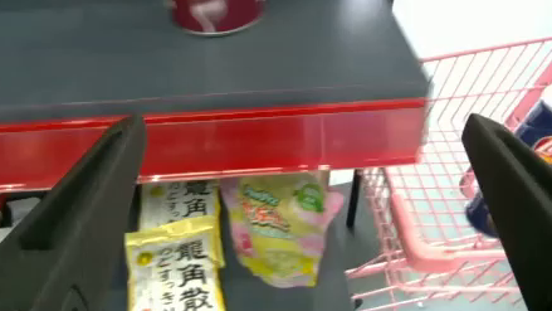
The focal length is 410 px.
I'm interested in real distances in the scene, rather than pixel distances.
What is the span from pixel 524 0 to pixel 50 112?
2481 millimetres

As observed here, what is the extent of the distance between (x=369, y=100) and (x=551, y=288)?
5.74 inches

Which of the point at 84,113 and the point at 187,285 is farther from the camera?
the point at 187,285

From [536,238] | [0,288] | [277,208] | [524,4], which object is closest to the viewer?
[0,288]

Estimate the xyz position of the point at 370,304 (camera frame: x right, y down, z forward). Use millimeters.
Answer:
(221, 347, 983)

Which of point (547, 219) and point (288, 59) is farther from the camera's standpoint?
point (288, 59)

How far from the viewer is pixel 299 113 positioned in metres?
0.218

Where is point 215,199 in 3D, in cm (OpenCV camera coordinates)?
(-9.1, 6.6, 63.1)

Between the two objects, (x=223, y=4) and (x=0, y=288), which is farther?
(x=223, y=4)

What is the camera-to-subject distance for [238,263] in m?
0.584

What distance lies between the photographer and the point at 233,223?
1.783 ft

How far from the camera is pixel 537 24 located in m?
1.962

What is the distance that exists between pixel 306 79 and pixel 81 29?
6.36 inches

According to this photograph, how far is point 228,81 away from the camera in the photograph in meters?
0.227

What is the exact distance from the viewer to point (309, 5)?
28.8cm

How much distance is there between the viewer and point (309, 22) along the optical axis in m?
0.272

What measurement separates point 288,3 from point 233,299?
40.0 centimetres

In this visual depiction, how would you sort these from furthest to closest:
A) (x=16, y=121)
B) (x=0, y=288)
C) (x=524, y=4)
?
(x=524, y=4) → (x=16, y=121) → (x=0, y=288)

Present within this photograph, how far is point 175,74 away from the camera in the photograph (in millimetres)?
233

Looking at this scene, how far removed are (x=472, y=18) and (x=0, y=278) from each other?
2.303m

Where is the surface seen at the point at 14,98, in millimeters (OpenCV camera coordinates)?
(-141, -31, 220)

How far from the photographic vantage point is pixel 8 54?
25.5cm

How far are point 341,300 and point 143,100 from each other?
0.427m
